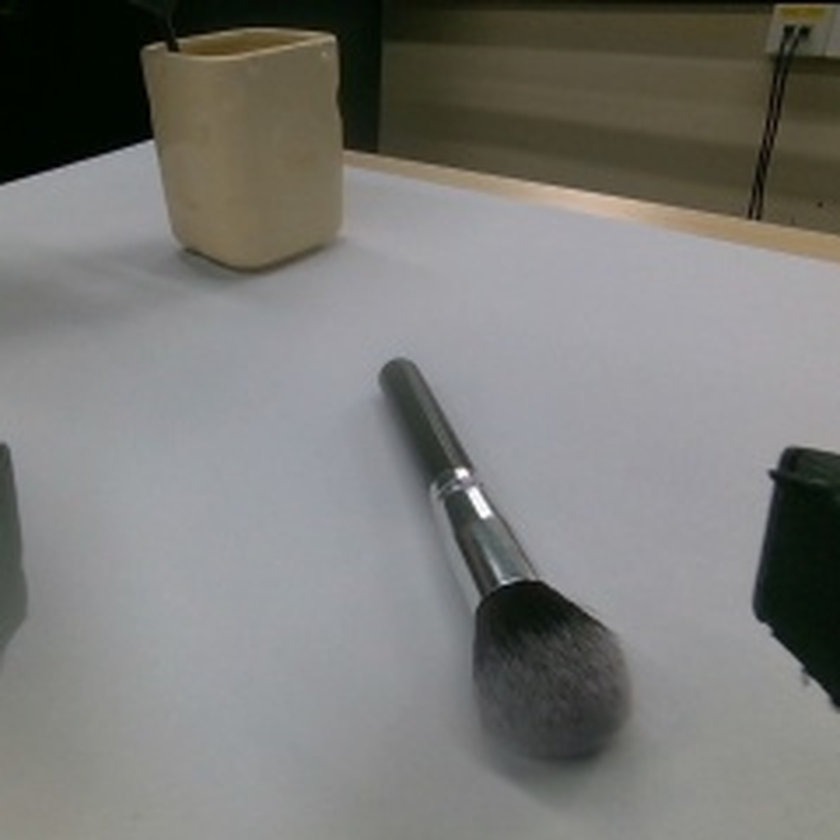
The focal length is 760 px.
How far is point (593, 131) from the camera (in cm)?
145.4
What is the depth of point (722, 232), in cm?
46.9
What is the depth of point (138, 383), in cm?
32.3
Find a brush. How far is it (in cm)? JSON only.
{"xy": [547, 656], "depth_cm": 16.1}
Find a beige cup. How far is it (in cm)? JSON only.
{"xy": [243, 92], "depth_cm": 35.8}
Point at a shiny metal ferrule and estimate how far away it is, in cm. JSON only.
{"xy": [491, 565], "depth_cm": 19.6}
